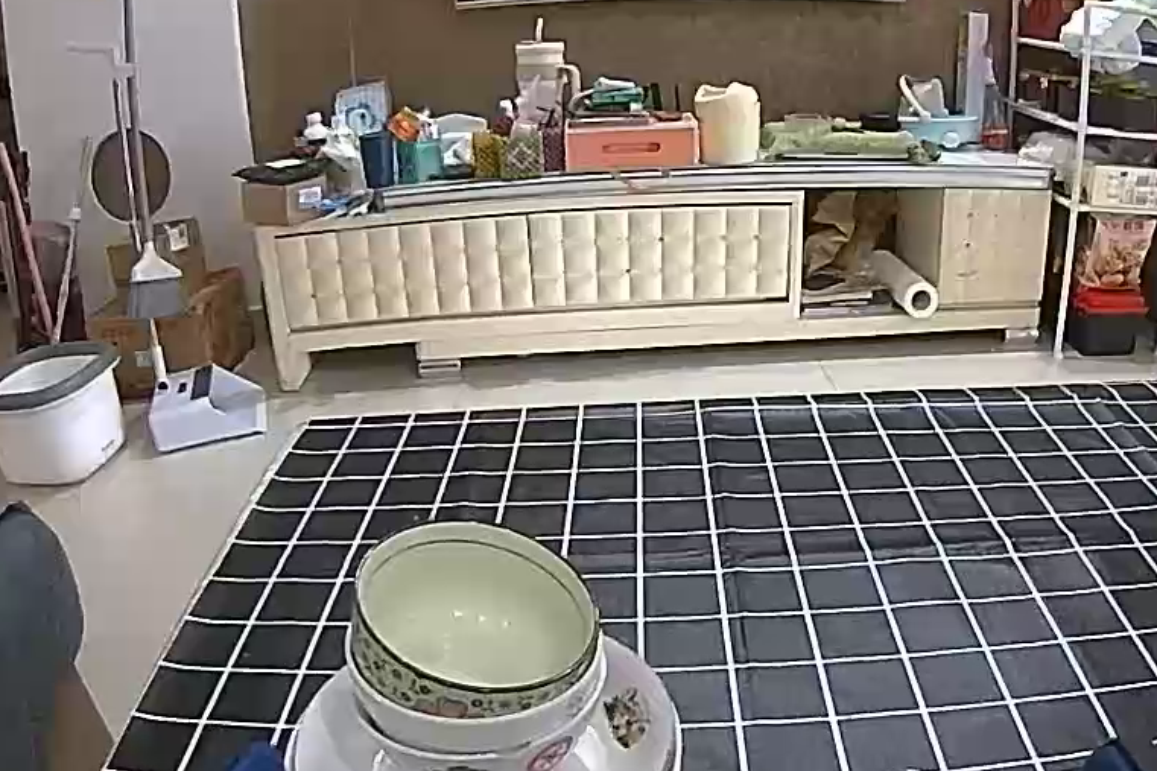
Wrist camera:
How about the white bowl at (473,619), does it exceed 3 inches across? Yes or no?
Yes.

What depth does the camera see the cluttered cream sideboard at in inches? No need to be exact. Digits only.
71

